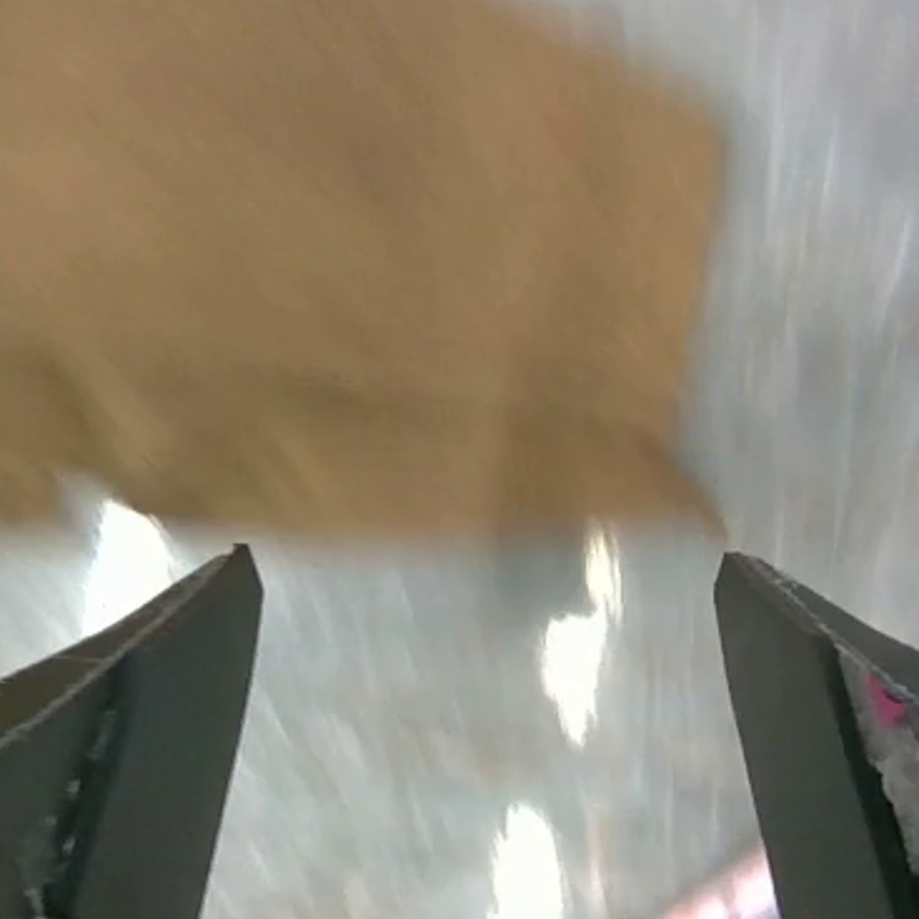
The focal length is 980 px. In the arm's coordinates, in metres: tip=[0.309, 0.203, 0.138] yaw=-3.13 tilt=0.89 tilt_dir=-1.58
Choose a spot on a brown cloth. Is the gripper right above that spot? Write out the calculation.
Brown cloth: at (121, 166)
Going straight down, the gripper lands at: (479, 530)
Offset right in the picture ≈ -0.099 m
Offset up in the picture ≈ 0.100 m
Picture right, in the arm's axes = (cos(yaw), sin(yaw)) = (cos(-3.13), sin(-3.13)) = (-1.000, -0.012)
Picture up, in the arm's axes = (-sin(yaw), cos(yaw)) = (0.012, -1.000)
Move = offset right * picture right + offset up * picture up = -0.099 * (-1.000, -0.012) + 0.100 * (0.012, -1.000) = (0.100, -0.099) m
Goal = tip + move = (0.309, 0.203) + (0.100, -0.099) = (0.409, 0.104) m
Length of the move = sqrt(0.100^2 + (-0.099)^2) = 0.141 m
Lined up (within 0.02 m)? 0.141 >= 0.02, so no
